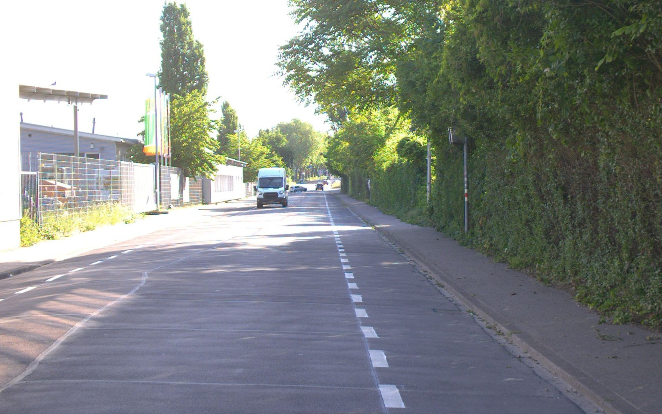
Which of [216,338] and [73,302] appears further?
[73,302]

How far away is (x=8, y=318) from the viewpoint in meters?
13.2

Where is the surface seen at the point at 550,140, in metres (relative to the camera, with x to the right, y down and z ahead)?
(3.32, -0.92, 17.70)

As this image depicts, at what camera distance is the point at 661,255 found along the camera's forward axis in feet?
41.9

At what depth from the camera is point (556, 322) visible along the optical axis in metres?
12.5

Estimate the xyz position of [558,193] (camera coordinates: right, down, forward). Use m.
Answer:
(3.48, -0.14, 17.93)

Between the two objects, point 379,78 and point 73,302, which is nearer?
point 73,302

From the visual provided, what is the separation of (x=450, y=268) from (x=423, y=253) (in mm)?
4841

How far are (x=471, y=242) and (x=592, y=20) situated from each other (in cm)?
1567

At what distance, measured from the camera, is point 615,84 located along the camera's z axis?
41.7ft

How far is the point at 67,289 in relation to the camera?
1661 centimetres

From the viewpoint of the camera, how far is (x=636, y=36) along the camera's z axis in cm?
1097

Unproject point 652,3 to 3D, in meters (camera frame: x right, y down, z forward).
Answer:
(2.59, -1.58, 9.45)

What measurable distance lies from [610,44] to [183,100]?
6291 centimetres

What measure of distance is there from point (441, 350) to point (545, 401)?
2.51 m

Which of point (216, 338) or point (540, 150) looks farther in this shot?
point (540, 150)

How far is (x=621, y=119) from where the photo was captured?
13270mm

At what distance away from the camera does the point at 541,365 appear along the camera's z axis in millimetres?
10104

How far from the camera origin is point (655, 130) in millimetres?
12261

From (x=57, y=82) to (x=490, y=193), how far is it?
852 inches

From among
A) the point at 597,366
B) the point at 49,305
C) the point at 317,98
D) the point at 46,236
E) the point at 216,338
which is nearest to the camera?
the point at 597,366

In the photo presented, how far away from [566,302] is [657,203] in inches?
81.4

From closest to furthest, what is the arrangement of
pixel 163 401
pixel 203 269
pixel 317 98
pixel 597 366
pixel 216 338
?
pixel 163 401 → pixel 597 366 → pixel 216 338 → pixel 203 269 → pixel 317 98
